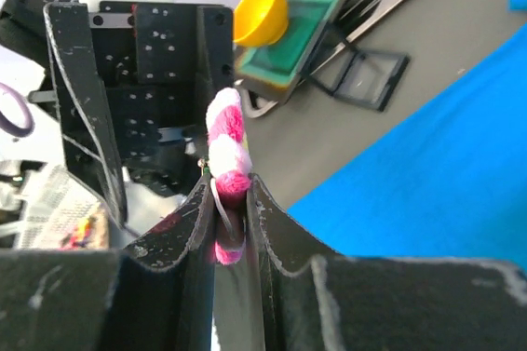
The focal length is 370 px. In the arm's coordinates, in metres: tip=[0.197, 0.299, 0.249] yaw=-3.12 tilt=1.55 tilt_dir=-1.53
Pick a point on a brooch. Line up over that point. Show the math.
Brooch: pixel (227, 138)
Going straight down, the gripper lands at: (454, 290)
Error right in the picture ≈ 0.020 m (measured in the arm's xy plane; from this camera angle, the point appears left of the landing spot)
Error up in the picture ≈ 0.000 m
Picture right, in the arm's axes = (cos(yaw), sin(yaw)) = (cos(-3.12), sin(-3.12)) = (-1.000, -0.022)
Picture up, in the arm's axes = (-sin(yaw), cos(yaw)) = (0.022, -1.000)
Move = error right × picture right + error up × picture up = 0.020 × (-1.000, -0.022) + 0.000 × (0.022, -1.000) = (-0.020, 0.000) m
Goal = tip + move = (0.197, 0.299) + (-0.020, 0.000) = (0.177, 0.299) m
Length of the move = √((-0.020)² + 0.000²) = 0.02000 m
Already lined up (within 0.02 m)? 0.02000 ≥ 0.02, so no
